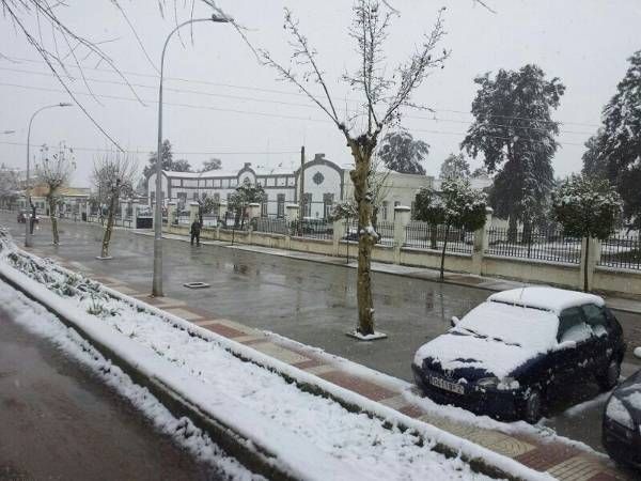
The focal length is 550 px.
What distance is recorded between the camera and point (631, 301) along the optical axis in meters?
16.9

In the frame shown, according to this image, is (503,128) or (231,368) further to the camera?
(503,128)

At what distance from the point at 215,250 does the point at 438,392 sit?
25045 mm

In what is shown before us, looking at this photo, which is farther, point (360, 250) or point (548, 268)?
point (548, 268)

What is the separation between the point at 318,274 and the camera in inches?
864

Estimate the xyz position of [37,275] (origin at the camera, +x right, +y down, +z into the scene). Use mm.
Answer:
(-6880, 845, 13477)

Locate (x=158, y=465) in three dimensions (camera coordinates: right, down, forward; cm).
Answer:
(-138, 192, 471)

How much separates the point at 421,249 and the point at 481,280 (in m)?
4.01

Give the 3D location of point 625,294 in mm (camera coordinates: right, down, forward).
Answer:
(9609, 1700, 17438)

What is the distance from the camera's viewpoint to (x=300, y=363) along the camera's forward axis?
349 inches

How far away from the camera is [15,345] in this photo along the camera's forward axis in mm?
8492

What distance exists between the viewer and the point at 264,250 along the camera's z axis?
31516 mm

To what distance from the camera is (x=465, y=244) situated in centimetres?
2247

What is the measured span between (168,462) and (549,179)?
44236mm

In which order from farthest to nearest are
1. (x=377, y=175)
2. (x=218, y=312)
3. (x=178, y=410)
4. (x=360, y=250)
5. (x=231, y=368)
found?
(x=377, y=175)
(x=218, y=312)
(x=360, y=250)
(x=231, y=368)
(x=178, y=410)

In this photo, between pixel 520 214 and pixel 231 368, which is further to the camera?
pixel 520 214

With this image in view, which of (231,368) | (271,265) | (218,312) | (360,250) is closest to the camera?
(231,368)

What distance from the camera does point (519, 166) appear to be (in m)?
42.3

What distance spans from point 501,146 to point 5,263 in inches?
1457

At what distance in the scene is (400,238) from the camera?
25.0 metres

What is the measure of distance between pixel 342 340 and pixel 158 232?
21.7ft

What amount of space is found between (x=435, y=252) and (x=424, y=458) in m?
19.1

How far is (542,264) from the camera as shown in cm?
1966
